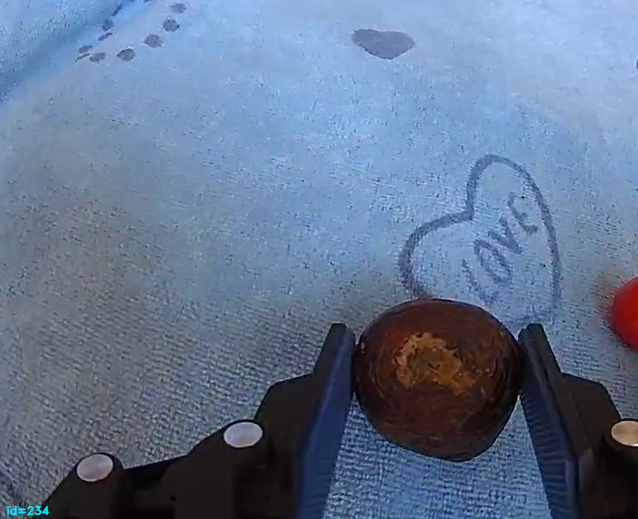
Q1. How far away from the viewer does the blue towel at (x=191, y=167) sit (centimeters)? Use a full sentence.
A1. The distance between the lens and the blue towel at (x=191, y=167) is 16.9 cm.

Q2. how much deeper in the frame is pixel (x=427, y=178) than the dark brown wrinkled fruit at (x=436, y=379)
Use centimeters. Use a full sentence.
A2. The depth gap between the dark brown wrinkled fruit at (x=436, y=379) and the farther pixel (x=427, y=178) is 7.4 cm.

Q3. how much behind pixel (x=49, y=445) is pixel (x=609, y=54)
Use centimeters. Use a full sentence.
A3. The difference in camera distance, pixel (x=609, y=54) minus pixel (x=49, y=445), is 16.4 cm.

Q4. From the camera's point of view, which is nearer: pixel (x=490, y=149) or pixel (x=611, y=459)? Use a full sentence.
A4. Between pixel (x=490, y=149) and pixel (x=611, y=459), the one more in the foreground is pixel (x=611, y=459).

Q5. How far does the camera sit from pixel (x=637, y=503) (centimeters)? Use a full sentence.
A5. Pixel (x=637, y=503) appears at a camera distance of 5.6 cm.

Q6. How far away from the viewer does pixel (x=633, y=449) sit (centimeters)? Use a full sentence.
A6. The depth of pixel (x=633, y=449) is 6.6 cm.

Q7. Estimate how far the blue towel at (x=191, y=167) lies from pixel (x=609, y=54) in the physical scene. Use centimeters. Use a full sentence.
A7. The 3D distance between pixel (x=609, y=54) and the blue towel at (x=191, y=167) comes to 27.6 cm.

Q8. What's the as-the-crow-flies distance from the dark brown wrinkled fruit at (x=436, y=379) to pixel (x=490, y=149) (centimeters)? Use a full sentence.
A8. The vector from the dark brown wrinkled fruit at (x=436, y=379) to pixel (x=490, y=149) has a length of 12.2 cm.

